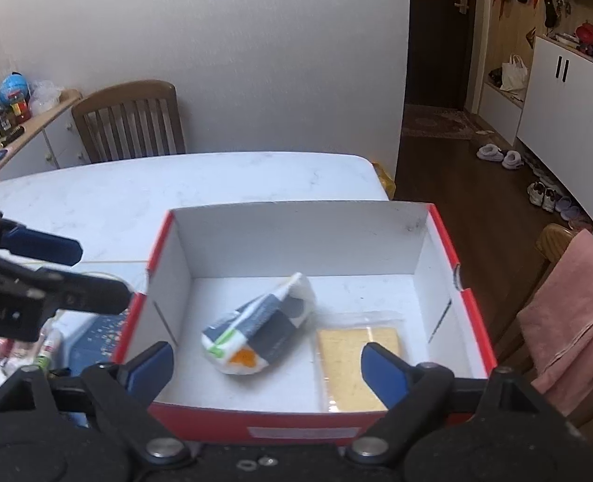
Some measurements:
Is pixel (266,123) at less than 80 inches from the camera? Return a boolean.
True
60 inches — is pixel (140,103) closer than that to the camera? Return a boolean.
True
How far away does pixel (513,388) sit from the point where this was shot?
Around 3.0 inches
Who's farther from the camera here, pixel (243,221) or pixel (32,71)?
Pixel (32,71)
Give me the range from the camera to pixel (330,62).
Around 46.0 inches
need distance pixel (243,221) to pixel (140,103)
Around 43.6 inches
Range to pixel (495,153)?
Around 84.2 inches
